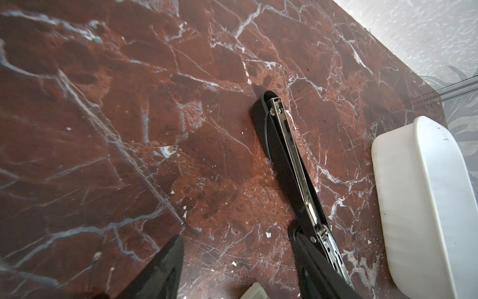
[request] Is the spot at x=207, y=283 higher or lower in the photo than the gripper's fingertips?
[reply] Lower
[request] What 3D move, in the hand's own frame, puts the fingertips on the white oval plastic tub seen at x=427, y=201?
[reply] Right: 0.232 meters / down: 0.057 meters / forward: 0.091 meters
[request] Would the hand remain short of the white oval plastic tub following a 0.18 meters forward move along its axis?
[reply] No
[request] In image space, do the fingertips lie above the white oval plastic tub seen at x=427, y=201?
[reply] No
